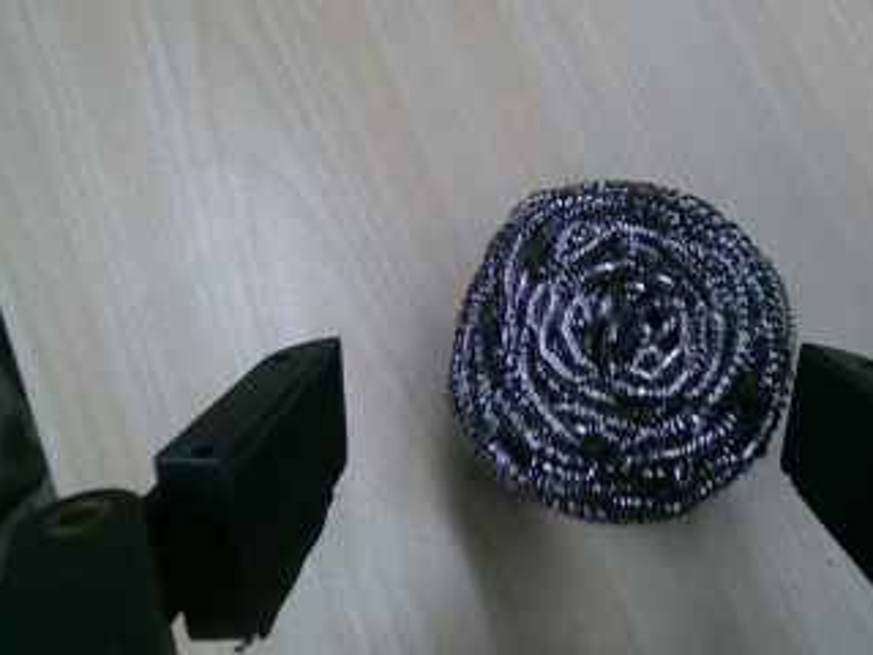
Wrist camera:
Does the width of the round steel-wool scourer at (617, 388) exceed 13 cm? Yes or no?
no

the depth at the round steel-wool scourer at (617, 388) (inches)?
3.6 in

